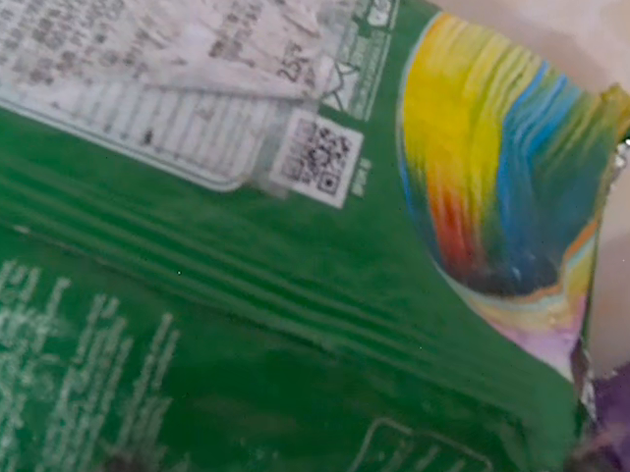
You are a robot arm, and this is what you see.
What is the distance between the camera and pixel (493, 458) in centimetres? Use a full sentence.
The camera is separated from pixel (493, 458) by 10.4 cm.
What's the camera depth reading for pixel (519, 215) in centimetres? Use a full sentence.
The depth of pixel (519, 215) is 11.2 cm.
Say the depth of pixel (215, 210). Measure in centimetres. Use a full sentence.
Pixel (215, 210) has a depth from the camera of 9.7 cm.
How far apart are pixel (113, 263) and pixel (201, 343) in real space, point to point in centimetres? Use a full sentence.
Pixel (201, 343) lies at a distance from pixel (113, 263) of about 1.6 cm.
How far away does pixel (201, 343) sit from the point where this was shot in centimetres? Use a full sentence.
The depth of pixel (201, 343) is 9.6 cm.
